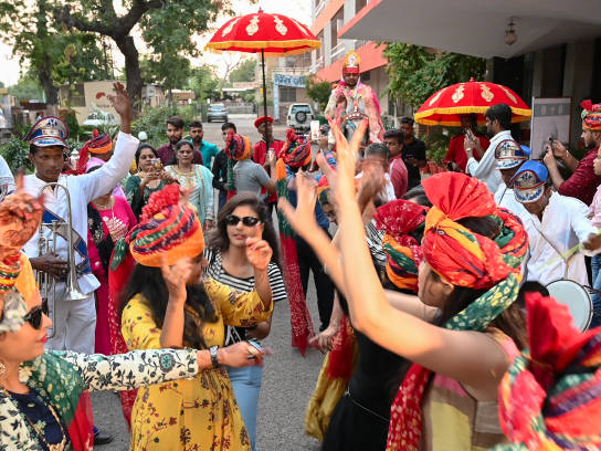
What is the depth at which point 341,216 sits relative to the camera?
1457 millimetres

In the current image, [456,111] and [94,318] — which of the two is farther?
[456,111]

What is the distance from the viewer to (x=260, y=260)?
2529 millimetres

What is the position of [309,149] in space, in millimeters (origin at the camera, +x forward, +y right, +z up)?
(6585, 111, 892)

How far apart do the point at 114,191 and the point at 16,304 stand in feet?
13.5

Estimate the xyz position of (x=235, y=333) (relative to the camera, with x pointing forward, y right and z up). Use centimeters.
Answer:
(294, -34, -56)

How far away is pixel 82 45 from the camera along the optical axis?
86.8 ft

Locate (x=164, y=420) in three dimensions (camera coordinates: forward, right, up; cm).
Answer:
(226, -55, -79)

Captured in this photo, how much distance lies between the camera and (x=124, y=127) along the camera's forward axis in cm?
371

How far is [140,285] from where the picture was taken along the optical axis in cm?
248

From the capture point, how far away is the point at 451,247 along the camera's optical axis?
1.66 metres

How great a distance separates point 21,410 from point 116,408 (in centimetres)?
296

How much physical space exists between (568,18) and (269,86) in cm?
5427

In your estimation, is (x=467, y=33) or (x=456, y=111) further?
(x=467, y=33)

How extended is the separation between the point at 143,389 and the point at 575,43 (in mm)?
12610

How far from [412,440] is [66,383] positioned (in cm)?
111

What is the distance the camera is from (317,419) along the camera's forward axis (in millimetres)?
3344

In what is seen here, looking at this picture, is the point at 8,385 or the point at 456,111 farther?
the point at 456,111

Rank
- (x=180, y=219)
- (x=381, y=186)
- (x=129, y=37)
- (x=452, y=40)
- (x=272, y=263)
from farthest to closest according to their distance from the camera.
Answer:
1. (x=129, y=37)
2. (x=452, y=40)
3. (x=272, y=263)
4. (x=381, y=186)
5. (x=180, y=219)

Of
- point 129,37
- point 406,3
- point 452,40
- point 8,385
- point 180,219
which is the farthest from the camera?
point 129,37

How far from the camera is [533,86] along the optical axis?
1349 cm

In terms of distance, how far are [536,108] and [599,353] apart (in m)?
6.27

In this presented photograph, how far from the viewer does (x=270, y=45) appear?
7.69m
